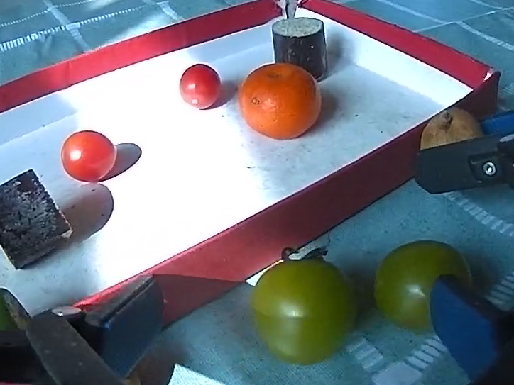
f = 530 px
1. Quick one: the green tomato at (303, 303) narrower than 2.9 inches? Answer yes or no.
Yes.
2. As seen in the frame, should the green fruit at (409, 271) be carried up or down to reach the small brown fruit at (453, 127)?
Up.
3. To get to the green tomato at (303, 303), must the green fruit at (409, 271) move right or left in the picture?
Left.
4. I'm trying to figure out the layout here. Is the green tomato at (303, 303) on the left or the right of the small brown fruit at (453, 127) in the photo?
Left.
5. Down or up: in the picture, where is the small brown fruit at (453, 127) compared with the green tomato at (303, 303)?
Up.
